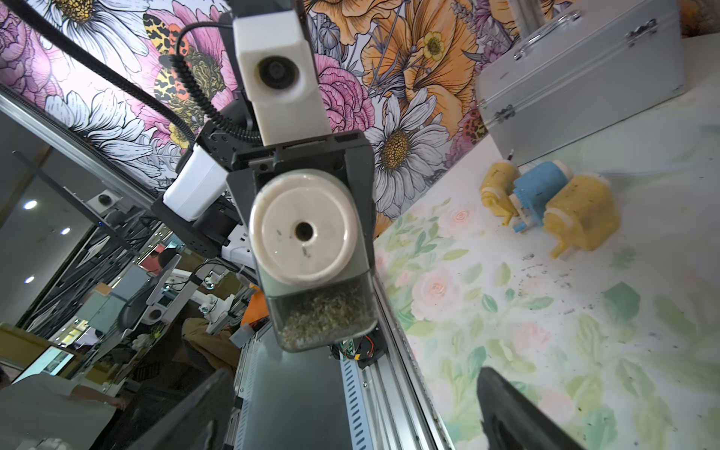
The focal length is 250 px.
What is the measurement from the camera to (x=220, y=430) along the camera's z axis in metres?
0.085

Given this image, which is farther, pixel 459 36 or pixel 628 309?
pixel 459 36

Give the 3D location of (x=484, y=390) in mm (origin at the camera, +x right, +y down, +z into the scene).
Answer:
(46, 51, 89)

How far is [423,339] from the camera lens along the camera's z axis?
1.481 ft

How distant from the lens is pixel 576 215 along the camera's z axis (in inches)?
12.75

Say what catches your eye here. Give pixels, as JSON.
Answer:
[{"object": "lit monitor", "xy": [47, 363]}]

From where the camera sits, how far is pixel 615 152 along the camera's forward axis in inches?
16.15

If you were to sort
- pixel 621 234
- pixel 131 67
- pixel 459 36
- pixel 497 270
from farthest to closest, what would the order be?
1. pixel 459 36
2. pixel 131 67
3. pixel 497 270
4. pixel 621 234

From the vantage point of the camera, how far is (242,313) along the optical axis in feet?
4.037

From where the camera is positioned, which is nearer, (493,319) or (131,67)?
(493,319)

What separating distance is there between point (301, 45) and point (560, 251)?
16.38 inches

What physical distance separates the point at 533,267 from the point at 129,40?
2.968ft

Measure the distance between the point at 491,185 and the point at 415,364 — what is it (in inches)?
12.71

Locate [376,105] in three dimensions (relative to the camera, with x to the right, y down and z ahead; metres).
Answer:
(0.063, -0.329, 0.684)

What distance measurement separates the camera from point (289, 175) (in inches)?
4.56

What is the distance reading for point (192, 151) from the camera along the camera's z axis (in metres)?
0.306

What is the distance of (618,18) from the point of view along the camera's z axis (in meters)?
0.366

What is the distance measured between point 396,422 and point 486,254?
1.010 feet
